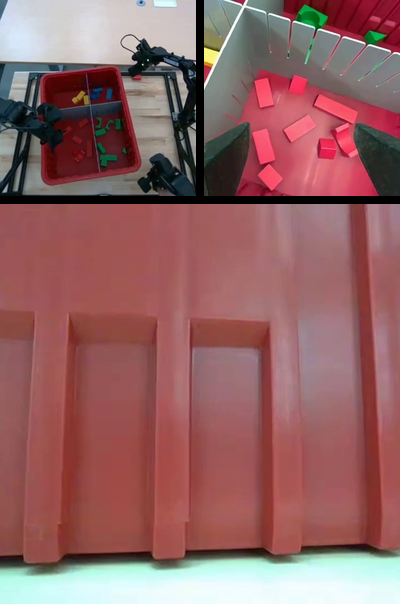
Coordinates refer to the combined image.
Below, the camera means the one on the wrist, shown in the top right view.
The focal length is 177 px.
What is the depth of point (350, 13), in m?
0.382
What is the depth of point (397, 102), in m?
0.339
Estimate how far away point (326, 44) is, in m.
0.239
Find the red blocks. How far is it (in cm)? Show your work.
Pixel: (300, 128)
Edge pixels: (287, 136), (312, 120)
Size in the image = sqrt((312 - 287)^2 + (136 - 120)^2) = 30 px
Actual size ≈ 6.0 cm
Distance = focal length * actual size / size in the image = 177 * 6.0 / 30 = 35.4 cm
